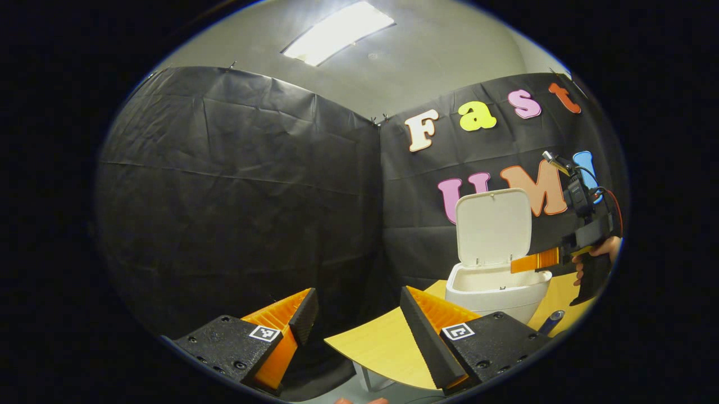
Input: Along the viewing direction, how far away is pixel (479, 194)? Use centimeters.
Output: 34.0 centimeters
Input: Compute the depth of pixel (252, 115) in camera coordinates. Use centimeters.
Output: 54.2 centimeters
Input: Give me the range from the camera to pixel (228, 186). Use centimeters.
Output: 48.1 centimeters
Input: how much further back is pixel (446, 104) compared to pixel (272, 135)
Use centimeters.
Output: 26.1 centimeters
